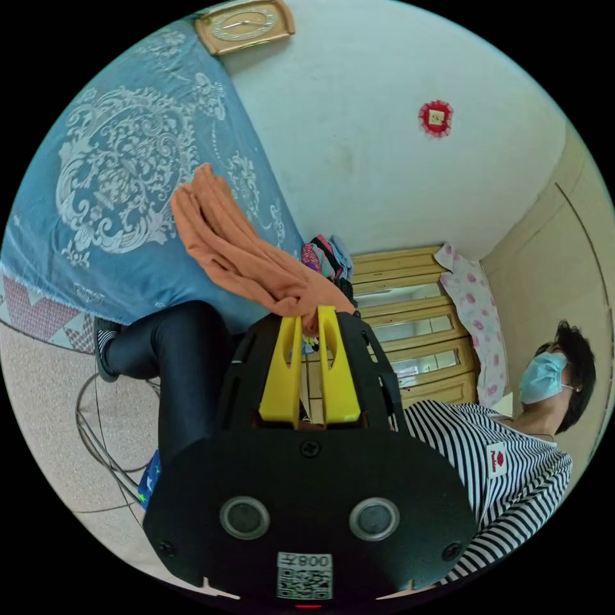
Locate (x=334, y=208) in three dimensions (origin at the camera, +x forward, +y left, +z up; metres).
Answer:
(1.373, -0.210, 0.897)

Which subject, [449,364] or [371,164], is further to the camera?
[449,364]

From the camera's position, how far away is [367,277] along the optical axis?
6.301ft

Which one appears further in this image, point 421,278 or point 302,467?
point 421,278

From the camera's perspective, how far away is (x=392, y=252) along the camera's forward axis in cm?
194.3

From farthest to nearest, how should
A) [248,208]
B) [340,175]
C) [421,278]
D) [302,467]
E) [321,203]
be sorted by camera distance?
[421,278] → [321,203] → [340,175] → [248,208] → [302,467]

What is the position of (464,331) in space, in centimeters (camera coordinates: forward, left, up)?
(154.5, -170.7, -19.1)

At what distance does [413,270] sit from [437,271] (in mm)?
311

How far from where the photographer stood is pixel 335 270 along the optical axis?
5.379ft

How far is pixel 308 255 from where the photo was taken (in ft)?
5.11

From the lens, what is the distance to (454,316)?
161.4 centimetres

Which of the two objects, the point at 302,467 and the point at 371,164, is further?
the point at 371,164

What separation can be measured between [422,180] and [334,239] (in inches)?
38.98

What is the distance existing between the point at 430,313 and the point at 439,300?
0.20m

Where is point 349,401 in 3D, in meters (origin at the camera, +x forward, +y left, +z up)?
(0.066, -0.016, -0.035)

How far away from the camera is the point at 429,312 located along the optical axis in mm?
1692

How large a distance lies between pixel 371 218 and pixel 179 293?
66.49 inches

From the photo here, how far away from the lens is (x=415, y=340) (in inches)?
65.90

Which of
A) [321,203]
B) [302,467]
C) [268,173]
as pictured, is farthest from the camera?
[321,203]

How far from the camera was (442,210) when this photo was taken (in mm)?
1319

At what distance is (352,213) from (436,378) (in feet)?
5.92

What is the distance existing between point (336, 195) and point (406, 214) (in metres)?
0.74

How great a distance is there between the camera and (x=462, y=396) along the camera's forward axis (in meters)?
1.37
